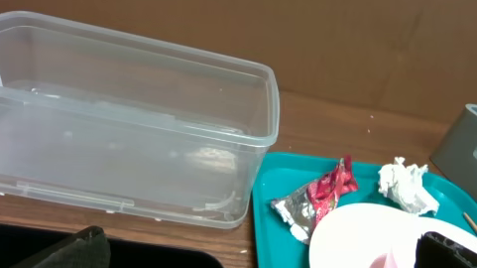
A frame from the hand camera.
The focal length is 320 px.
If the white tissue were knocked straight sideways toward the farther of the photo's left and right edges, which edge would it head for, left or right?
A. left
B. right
A. left
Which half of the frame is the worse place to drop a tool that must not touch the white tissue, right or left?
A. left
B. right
B. right
